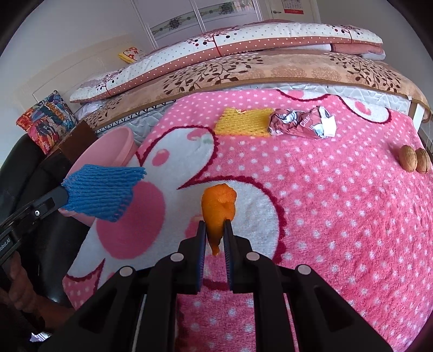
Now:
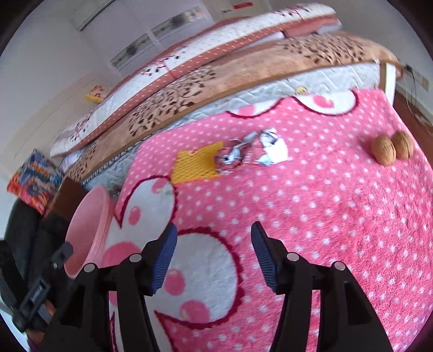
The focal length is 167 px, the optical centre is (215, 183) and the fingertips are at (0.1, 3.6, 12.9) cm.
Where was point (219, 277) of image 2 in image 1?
[259, 228]
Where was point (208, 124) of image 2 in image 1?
[257, 95]
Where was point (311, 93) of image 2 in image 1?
[353, 98]
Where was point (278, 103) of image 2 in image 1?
[324, 96]
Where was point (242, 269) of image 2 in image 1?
[286, 223]
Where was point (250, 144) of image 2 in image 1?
[308, 111]
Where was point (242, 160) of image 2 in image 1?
[298, 122]
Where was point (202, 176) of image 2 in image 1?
[249, 132]
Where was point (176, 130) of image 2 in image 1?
[221, 93]
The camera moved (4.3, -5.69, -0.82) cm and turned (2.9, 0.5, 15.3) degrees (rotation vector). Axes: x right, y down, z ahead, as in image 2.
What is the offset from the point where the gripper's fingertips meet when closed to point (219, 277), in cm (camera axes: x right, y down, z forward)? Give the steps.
In image 1: (259, 228)
Lens distortion: too large to triangulate
Depth by eye ≈ 14.6 cm
Right of the camera ≈ 0.4 cm
Down from the camera ≈ 9.2 cm
From the fingertips = (right, down, depth) − fingertips = (0.4, 9.2, 14.6) − (0.1, 3.6, 12.9) = (0.3, 5.6, 1.7) cm
Between the fingers? no
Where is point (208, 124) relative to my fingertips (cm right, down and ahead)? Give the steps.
In image 1: (257, 95)
Lens distortion: too large to triangulate
Depth by eye ≈ 28.2 cm
Right of the camera ≈ -1.1 cm
Down from the camera ≈ -10.5 cm
From the fingertips = (right, down, depth) − fingertips = (-1.1, -10.5, 28.2) − (0.1, 3.6, 12.9) = (-1.2, -14.1, 15.3) cm
Between the fingers? no
